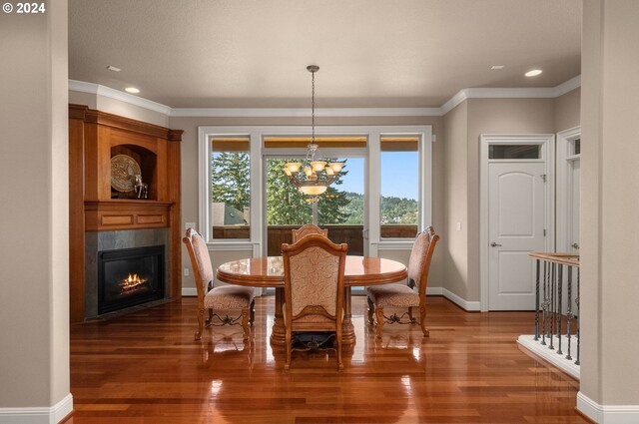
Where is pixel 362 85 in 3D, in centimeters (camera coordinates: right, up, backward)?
(51, 150, -460)

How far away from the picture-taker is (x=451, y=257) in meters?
5.35

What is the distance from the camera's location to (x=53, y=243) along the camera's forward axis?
2199 millimetres

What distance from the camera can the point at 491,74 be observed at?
4.29m

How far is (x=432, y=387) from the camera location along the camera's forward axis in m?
2.68

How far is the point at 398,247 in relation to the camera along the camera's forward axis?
5.68 meters

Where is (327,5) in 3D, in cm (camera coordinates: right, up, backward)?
(6, 151, -285)

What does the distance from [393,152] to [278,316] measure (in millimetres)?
3234

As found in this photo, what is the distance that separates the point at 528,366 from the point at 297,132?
13.3 feet

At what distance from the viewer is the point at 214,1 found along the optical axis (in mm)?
2791

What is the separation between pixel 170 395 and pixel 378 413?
1369mm

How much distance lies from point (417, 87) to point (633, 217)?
2.99 m

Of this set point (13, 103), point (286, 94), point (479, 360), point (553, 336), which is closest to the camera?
point (13, 103)

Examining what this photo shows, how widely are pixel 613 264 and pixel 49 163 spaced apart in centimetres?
322

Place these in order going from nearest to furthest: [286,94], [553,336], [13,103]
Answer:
1. [13,103]
2. [553,336]
3. [286,94]

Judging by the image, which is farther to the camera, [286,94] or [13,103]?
[286,94]

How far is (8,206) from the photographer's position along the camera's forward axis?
2.18 m

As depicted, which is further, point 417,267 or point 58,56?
point 417,267

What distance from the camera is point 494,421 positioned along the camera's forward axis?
2.25 m

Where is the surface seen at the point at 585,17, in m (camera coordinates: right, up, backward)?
(1.59, 1.16, -2.32)

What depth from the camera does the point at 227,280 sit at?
3230mm

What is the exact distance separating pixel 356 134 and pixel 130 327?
3.82 m

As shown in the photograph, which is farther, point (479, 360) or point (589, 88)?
point (479, 360)
